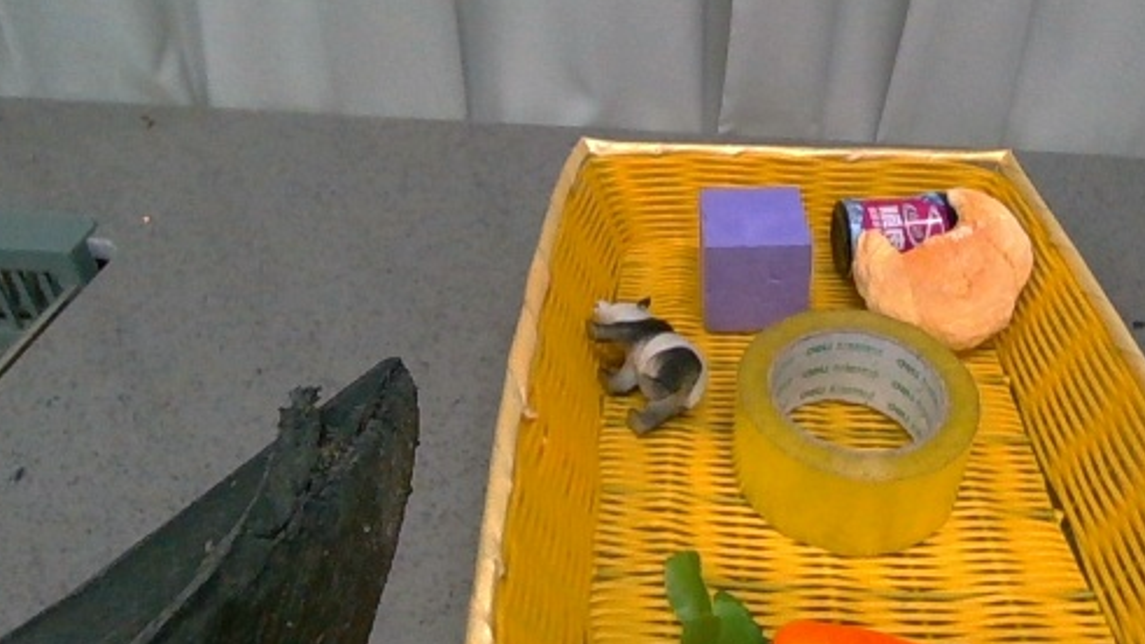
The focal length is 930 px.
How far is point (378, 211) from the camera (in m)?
0.626
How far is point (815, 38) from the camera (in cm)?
68.5
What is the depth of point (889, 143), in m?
0.737
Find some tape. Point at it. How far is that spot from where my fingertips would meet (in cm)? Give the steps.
Where the fingertips would meet: at (804, 392), depth ≈ 10.2 cm
Tape: at (843, 500), depth ≈ 38.6 cm
Forward = object depth − fingertip depth = 38.6 − 10.2 = 28.4 cm
Right of the fingertips ≈ 4.5 cm
Down from the fingertips ≈ 9.7 cm
Straight-line distance = √(forward² + right² + down²) = √(28.4² + 4.5² + 9.7²) = 30.3 cm
